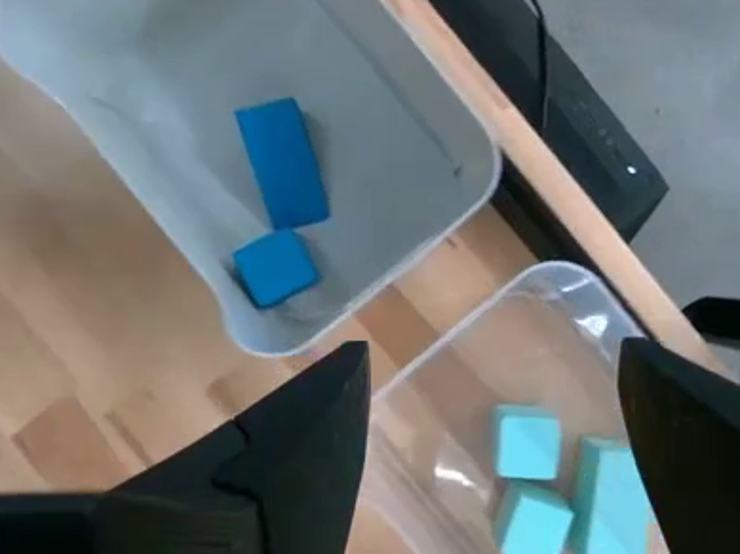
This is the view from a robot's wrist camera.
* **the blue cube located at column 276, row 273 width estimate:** 1.4 inches
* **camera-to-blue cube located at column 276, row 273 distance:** 11.8 inches
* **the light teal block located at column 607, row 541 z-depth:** 12.0 inches
